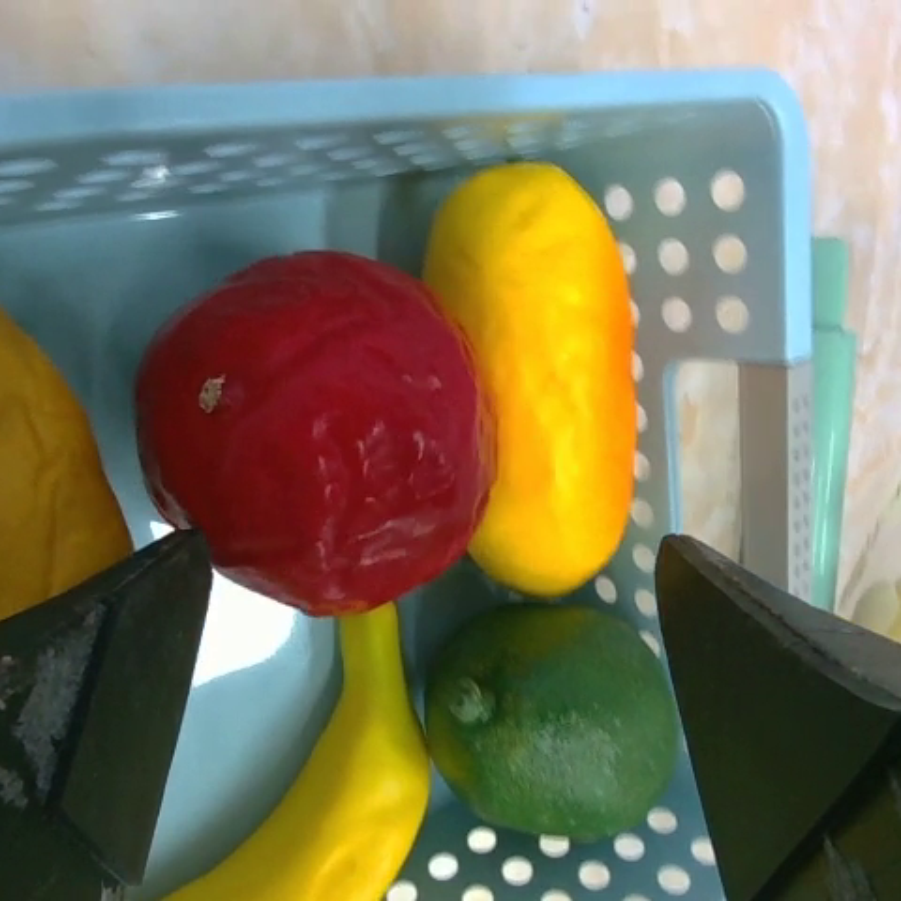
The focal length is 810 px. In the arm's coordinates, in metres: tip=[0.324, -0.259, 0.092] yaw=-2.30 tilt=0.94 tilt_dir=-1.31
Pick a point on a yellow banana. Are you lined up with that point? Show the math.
Yellow banana: at (327, 849)
Where the gripper would land if lowered straight down: (424, 555)
Gap right in the picture ≈ 0.004 m
Gap up in the picture ≈ -0.085 m
Picture right, in the arm's axes = (cos(yaw), sin(yaw)) = (cos(-2.30), sin(-2.30)) = (-0.666, -0.746)
Picture up, in the arm's axes = (-sin(yaw), cos(yaw)) = (0.746, -0.666)
Move = gap right × picture right + gap up × picture up = 0.004 × (-0.666, -0.746) + (-0.085) × (0.746, -0.666) = (-0.066, 0.054) m
Goal = tip + move = (0.324, -0.259) + (-0.066, 0.054) = (0.258, -0.205) m
Length of the move = √((-0.066)² + 0.054²) = 0.085 m
Lined up (within 0.02 m)? 0.085 ≥ 0.02, so no
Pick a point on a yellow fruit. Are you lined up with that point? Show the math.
Yellow fruit: at (526, 276)
Where the gripper would land if lowered straight down: (424, 555)
Gap right in the picture ≈ 0.042 m
Gap up in the picture ≈ 0.054 m
Picture right, in the arm's axes = (cos(yaw), sin(yaw)) = (cos(-2.30), sin(-2.30)) = (-0.666, -0.746)
Picture up, in the arm's axes = (-sin(yaw), cos(yaw)) = (0.746, -0.666)
Move = gap right × picture right + gap up × picture up = 0.042 × (-0.666, -0.746) + 0.054 × (0.746, -0.666) = (0.012, -0.067) m
Goal = tip + move = (0.324, -0.259) + (0.012, -0.067) = (0.336, -0.326) m
Length of the move = √(0.012² + (-0.067)²) = 0.068 m
Lined up (within 0.02 m)? 0.068 ≥ 0.02, so no
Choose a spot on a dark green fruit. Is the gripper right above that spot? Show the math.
Dark green fruit: at (549, 689)
Where the gripper would land if lowered straight down: (424, 555)
Gap right in the picture ≈ 0.051 m
Gap up in the picture ≈ -0.045 m
Picture right, in the arm's axes = (cos(yaw), sin(yaw)) = (cos(-2.30), sin(-2.30)) = (-0.666, -0.746)
Picture up, in the arm's axes = (-sin(yaw), cos(yaw)) = (0.746, -0.666)
Move = gap right × picture right + gap up × picture up = 0.051 × (-0.666, -0.746) + (-0.045) × (0.746, -0.666) = (-0.068, -0.008) m
Goal = tip + move = (0.324, -0.259) + (-0.068, -0.008) = (0.256, -0.267) m
Length of the move = √((-0.068)² + (-0.008)²) = 0.068 m
Lined up (within 0.02 m)? 0.068 ≥ 0.02, so no
